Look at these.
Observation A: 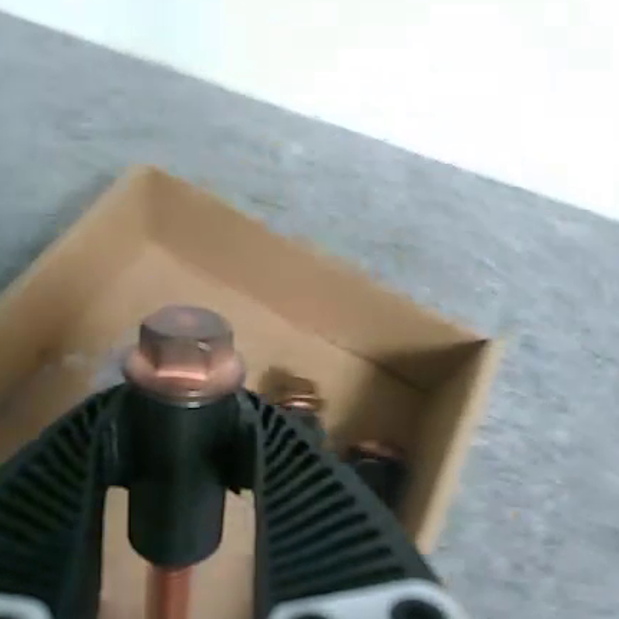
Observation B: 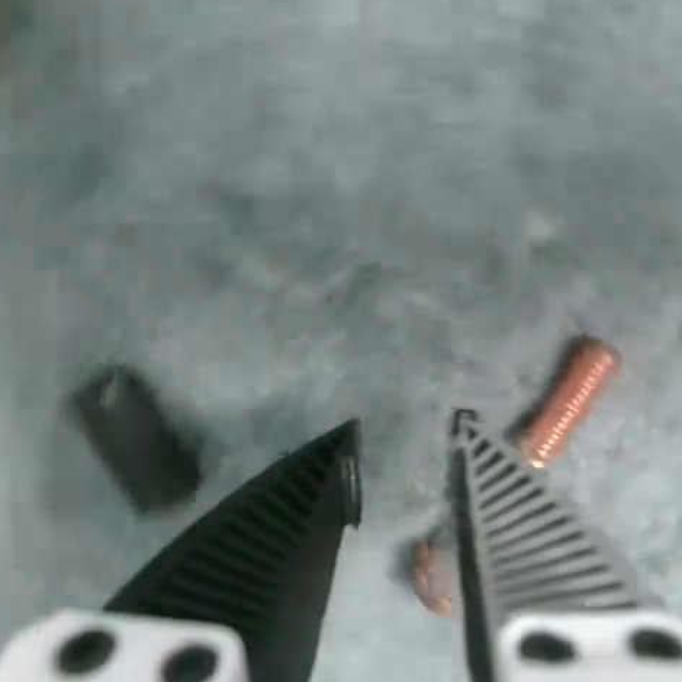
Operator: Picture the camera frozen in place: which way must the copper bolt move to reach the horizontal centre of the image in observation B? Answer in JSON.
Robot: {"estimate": "left"}
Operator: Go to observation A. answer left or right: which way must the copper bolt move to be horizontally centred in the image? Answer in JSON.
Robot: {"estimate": "right"}
